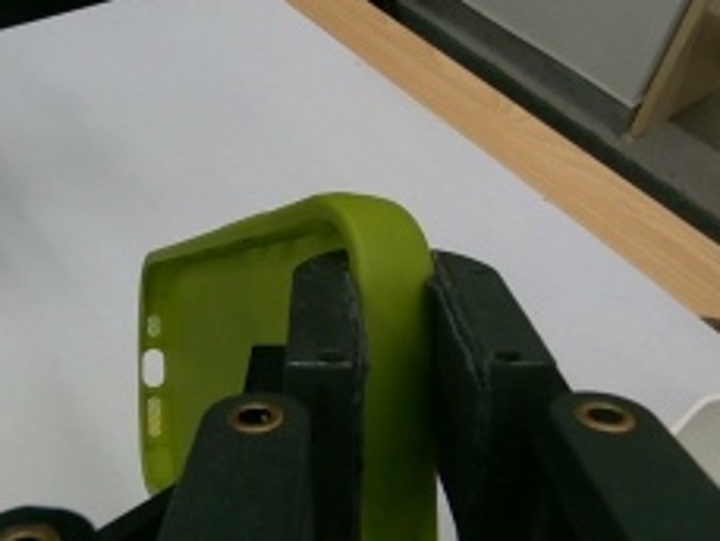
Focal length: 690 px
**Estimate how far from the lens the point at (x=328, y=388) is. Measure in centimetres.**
Maybe 7.6 cm.

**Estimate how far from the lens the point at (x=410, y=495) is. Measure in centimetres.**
Maybe 9.2 cm.

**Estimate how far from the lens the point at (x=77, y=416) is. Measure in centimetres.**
Maybe 34.6 cm.

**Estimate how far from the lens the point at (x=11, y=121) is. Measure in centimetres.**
Maybe 48.9 cm.

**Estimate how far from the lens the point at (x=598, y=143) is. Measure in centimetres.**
Maybe 161.3 cm.

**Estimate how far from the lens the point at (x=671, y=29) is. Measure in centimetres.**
Maybe 142.8 cm.

